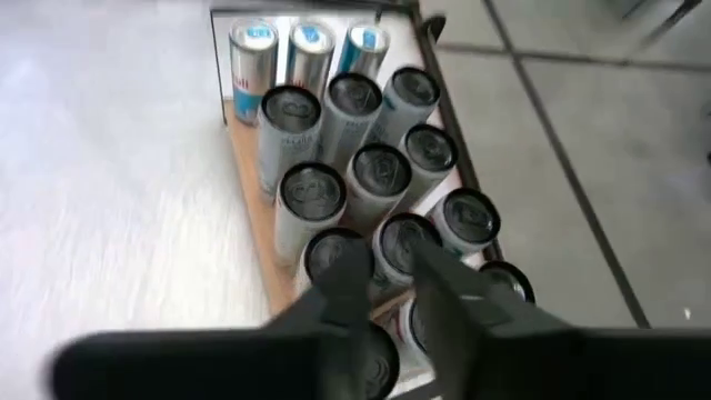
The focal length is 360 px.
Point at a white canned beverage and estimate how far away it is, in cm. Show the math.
Location: (309, 207)
Opposite edges: (278, 191), (320, 229)
Size in the image = √((320 - 278)² + (229 - 191)²) = 57 px
True size ≈ 4.4 cm
Depth = focal length × true size / size in the image = 360 × 4.4 / 57 = 27.8 cm
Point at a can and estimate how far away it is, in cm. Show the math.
Location: (312, 39)
Opposite edges: (288, 54), (330, 62)
Size in the image = √((330 - 288)² + (62 - 54)²) = 43 px
True size ≈ 4.8 cm
Depth = focal length × true size / size in the image = 360 × 4.8 / 43 = 40.2 cm
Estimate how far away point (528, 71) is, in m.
2.081
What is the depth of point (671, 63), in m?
2.523
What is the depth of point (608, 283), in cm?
149.4
